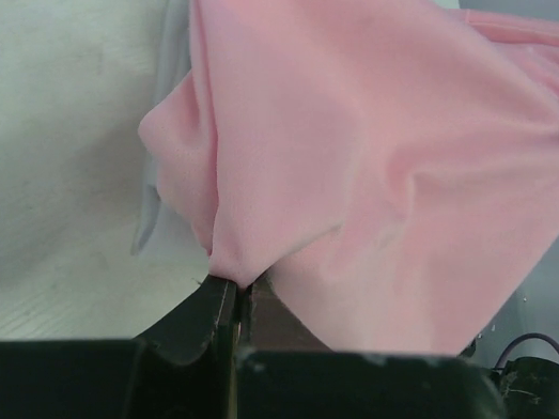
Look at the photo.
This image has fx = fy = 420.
As far as I can tell, the cloth located at (367, 150) is 16.3 centimeters from the camera.
In this image, the depth of pixel (30, 73) is roughly 19.9 centimeters.
Looking at pixel (292, 136) and pixel (502, 139), the camera sits closer to pixel (292, 136).
The camera's distance to pixel (136, 46) is greater than its distance to pixel (334, 87) by 8.6 centimeters.
Pixel (525, 269) lies at roughly 21.6 centimeters from the camera.
